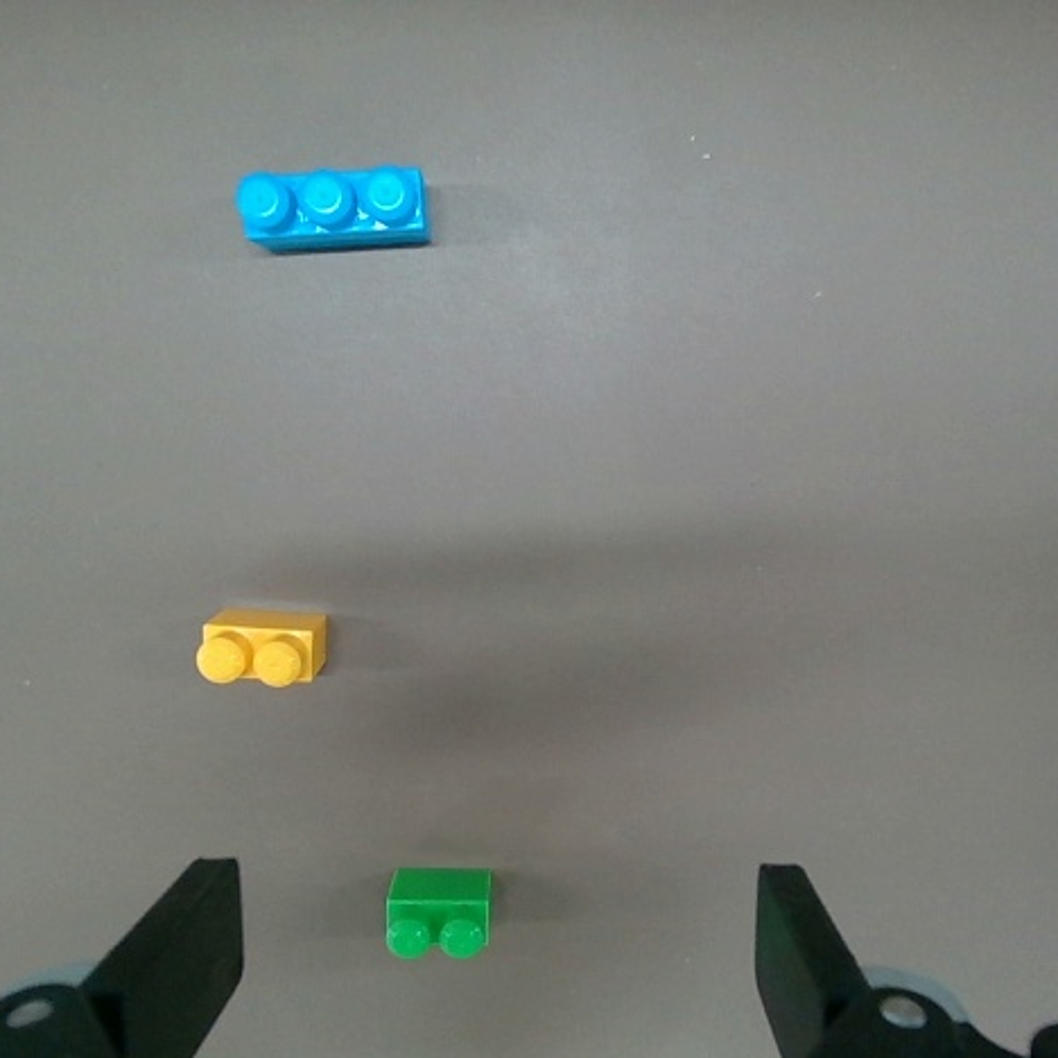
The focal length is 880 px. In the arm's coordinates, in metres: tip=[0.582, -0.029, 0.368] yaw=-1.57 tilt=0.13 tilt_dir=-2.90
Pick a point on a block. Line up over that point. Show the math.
Block: pixel (328, 209)
Going straight down, the gripper lands at: (522, 526)
Error right in the image ≈ -0.094 m
Error up in the image ≈ 0.176 m
Image right, in the arm's axes = (cos(yaw), sin(yaw)) = (cos(-1.57), sin(-1.57)) = (0.001, -1.000)
Image up, in the arm's axes = (-sin(yaw), cos(yaw)) = (1.000, 0.001)
Move = error right × image right + error up × image up = -0.094 × (0.001, -1.000) + 0.176 × (1.000, 0.001) = (0.176, 0.094) m
New position = tip + move = (0.582, -0.029) + (0.176, 0.094) = (0.758, 0.065) m
Length of the move = √(0.176² + 0.094²) = 0.200 m
Lined up to begin with (within 0.02 m)? 0.200 ≥ 0.02, so no
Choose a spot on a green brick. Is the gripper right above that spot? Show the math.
Green brick: pixel (432, 905)
Going straight down, the gripper lands at: (522, 526)
Error right in the image ≈ -0.061 m
Error up in the image ≈ -0.227 m
Image right, in the arm's axes = (cos(yaw), sin(yaw)) = (cos(-1.57), sin(-1.57)) = (0.001, -1.000)
Image up, in the arm's axes = (-sin(yaw), cos(yaw)) = (1.000, 0.001)
Move = error right × image right + error up × image up = -0.061 × (0.001, -1.000) + (-0.227) × (1.000, 0.001) = (-0.227, 0.061) m
New position = tip + move = (0.582, -0.029) + (-0.227, 0.061) = (0.355, 0.032) m
Length of the move = √((-0.227)² + 0.061²) = 0.235 m
Lined up (within 0.02 m)? 0.235 ≥ 0.02, so no
